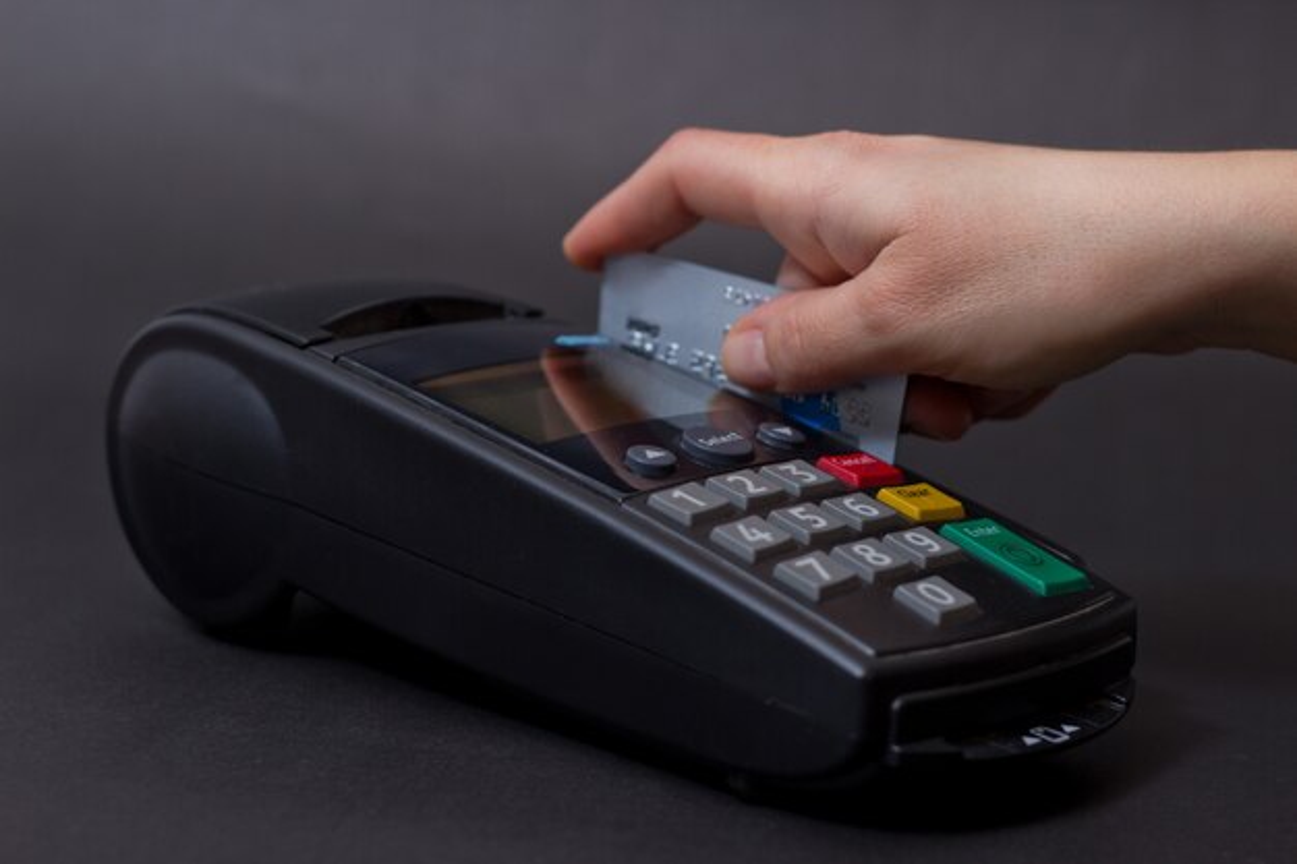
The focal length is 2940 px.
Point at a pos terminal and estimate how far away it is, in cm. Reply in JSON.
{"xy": [597, 539], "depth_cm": 49.9}
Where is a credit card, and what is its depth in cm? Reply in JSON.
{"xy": [701, 326], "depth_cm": 58.7}
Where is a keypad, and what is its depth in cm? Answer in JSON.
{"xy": [860, 537], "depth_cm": 50.6}
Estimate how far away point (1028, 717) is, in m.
0.487
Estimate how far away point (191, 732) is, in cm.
51.9
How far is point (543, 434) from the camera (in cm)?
52.5
